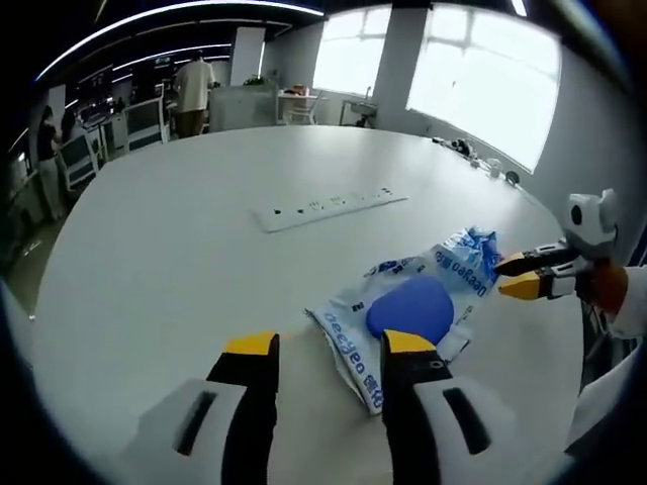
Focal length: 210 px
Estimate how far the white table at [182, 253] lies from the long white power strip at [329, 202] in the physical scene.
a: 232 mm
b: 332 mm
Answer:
a: 232 mm
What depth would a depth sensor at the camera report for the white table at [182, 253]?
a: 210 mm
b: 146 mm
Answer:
a: 210 mm
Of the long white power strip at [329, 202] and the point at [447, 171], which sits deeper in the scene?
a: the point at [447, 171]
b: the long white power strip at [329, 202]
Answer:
a: the point at [447, 171]
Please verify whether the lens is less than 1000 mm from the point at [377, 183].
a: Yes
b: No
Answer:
a: Yes
